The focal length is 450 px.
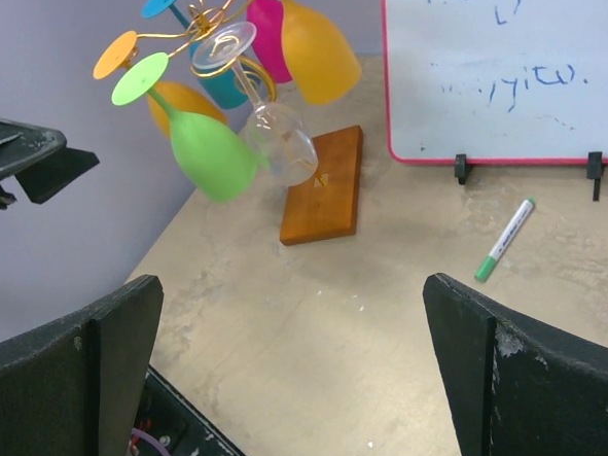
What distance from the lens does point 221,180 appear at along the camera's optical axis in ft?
1.73

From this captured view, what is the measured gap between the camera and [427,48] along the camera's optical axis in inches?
23.14

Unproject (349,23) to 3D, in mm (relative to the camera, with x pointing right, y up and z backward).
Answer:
(88, 398, -874)

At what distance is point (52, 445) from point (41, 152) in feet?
1.09

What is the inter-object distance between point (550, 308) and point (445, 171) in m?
0.24

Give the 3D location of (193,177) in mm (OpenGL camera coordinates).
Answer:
(-131, 60, -529)

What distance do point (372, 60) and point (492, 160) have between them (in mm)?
397

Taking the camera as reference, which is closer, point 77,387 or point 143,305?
point 77,387

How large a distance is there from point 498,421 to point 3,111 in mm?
809

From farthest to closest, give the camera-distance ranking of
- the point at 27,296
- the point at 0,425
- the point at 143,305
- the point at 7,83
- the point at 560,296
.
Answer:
the point at 27,296, the point at 7,83, the point at 560,296, the point at 143,305, the point at 0,425

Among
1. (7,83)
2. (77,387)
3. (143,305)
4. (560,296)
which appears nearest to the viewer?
(77,387)

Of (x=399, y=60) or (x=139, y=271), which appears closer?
(x=399, y=60)

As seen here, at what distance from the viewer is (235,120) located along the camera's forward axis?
97.1 cm

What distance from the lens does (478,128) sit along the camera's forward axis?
0.58 meters

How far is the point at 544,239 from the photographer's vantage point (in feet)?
1.71

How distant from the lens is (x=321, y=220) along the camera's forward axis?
26.63 inches

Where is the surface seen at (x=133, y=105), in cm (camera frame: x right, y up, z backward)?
(-31.7, 22.7, -82.5)

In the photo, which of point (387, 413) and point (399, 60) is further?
point (399, 60)

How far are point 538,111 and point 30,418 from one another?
0.58m

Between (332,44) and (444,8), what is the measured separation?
6.39 inches

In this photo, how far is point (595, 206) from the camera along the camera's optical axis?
516 mm

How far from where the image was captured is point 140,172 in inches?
34.21

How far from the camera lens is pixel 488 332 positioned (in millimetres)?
101
